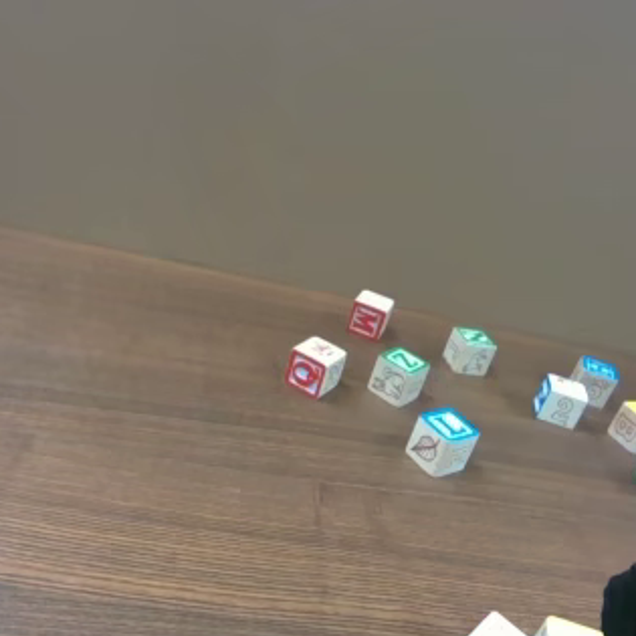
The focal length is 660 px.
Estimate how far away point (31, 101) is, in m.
0.54
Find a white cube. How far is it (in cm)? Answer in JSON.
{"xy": [315, 364], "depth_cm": 45.7}
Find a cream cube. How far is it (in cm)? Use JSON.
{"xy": [469, 350], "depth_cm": 54.9}
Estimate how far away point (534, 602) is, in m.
0.35
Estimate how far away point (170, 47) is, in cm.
52.5
